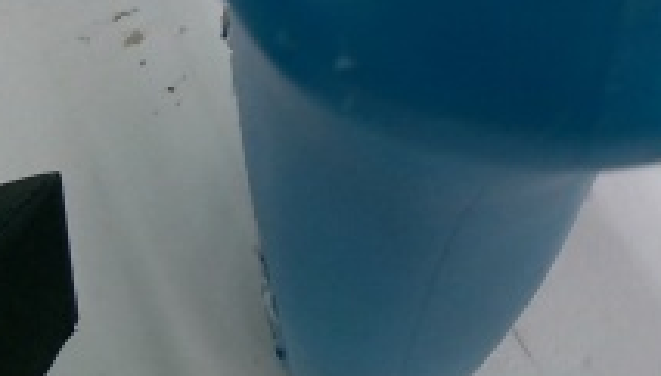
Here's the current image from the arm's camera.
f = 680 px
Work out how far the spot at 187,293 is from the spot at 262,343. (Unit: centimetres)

2.3 centimetres

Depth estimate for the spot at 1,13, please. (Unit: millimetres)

208 millimetres

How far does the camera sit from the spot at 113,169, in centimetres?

18.7 centimetres

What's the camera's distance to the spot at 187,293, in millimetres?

174 millimetres

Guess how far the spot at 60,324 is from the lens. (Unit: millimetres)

91 millimetres

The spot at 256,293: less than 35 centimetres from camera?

Yes

